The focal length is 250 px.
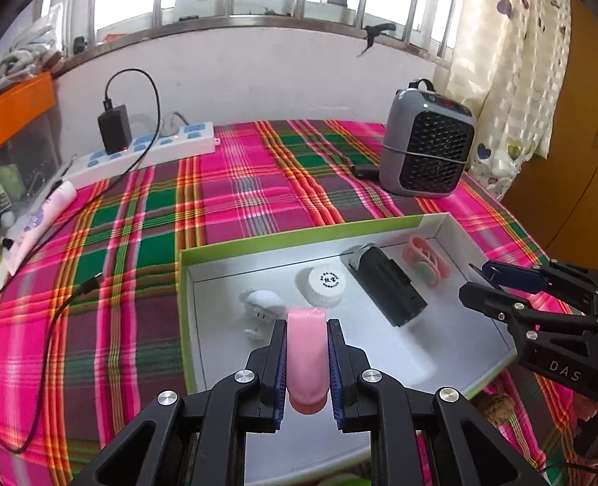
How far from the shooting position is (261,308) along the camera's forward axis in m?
0.146

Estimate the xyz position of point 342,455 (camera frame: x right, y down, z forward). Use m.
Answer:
(0.024, 0.117, 0.102)

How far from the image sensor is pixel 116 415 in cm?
10.0

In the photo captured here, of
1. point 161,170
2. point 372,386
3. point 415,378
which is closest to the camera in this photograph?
point 372,386

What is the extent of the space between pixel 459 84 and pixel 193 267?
2.417 ft

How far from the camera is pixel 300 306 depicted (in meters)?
0.171

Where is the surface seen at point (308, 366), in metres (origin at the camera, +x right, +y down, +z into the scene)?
(0.003, 0.048, 0.090)

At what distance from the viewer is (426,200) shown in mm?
288

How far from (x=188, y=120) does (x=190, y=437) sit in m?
0.523

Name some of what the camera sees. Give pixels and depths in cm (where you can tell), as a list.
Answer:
- white plug [261, 306]: 14.6 cm
- white round cap [325, 284]: 16.5 cm
- white box [191, 296]
- pink clip [425, 261]: 19.3 cm
- white power strip [177, 147]: 30.3 cm
- black charger [115, 128]: 25.9 cm

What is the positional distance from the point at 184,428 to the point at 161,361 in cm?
9.6

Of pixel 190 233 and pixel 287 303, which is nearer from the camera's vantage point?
pixel 287 303

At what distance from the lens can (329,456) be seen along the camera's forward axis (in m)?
0.102

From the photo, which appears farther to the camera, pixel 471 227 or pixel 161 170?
pixel 161 170

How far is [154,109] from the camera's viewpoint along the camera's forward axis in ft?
1.274

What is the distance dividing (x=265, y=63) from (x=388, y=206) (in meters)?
0.384

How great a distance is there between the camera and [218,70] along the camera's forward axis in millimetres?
389

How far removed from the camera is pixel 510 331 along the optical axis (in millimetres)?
100
